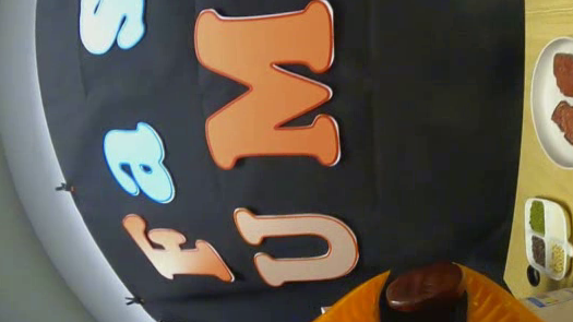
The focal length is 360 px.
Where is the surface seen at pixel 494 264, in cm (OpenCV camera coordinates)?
(57.7, 37.4, 86.1)

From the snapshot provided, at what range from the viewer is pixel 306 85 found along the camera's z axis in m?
0.701

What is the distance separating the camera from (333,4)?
0.608 meters

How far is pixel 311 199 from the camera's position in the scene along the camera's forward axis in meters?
0.839

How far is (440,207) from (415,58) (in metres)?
0.423

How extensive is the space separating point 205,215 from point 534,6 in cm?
92.5

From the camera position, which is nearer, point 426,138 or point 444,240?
point 426,138

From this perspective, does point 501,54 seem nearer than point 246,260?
Yes

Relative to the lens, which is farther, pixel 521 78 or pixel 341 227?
pixel 341 227

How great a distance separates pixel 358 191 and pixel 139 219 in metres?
0.682

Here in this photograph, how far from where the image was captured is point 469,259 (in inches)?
34.09

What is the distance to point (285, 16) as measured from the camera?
63.9 centimetres

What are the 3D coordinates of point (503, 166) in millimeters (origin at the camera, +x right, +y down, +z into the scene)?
(509, 27, 717)

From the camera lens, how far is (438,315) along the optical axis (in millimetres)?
109

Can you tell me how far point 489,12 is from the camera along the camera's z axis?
549 millimetres

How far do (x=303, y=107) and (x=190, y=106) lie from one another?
0.273m

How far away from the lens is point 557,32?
0.374 metres

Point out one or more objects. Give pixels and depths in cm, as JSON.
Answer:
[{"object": "wooden spoon", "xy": [424, 293], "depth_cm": 11.0}]
